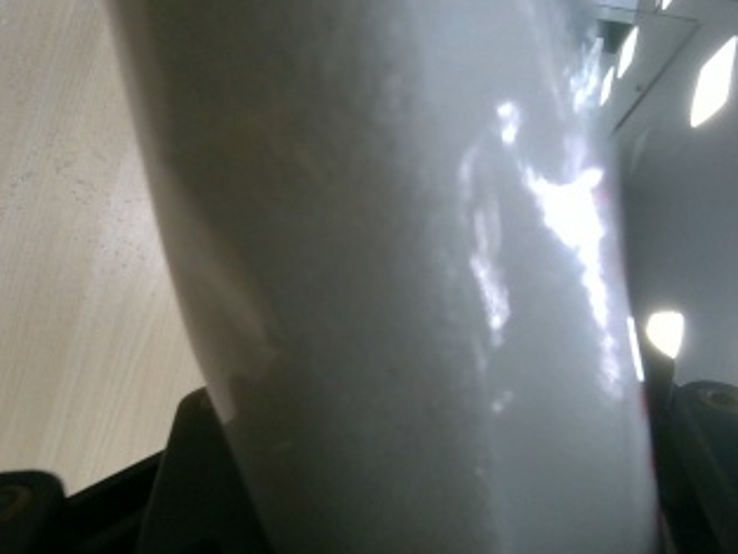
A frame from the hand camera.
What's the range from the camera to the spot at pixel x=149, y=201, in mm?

I'd say 274mm.

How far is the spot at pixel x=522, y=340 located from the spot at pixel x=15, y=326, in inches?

The distance is about 8.6in.

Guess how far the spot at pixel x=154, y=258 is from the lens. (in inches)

It's roughly 11.4in from the lens.

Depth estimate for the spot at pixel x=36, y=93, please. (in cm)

19.3cm from the camera.

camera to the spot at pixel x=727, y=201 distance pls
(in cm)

That's 197.5cm.

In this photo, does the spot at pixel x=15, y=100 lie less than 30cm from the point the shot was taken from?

yes

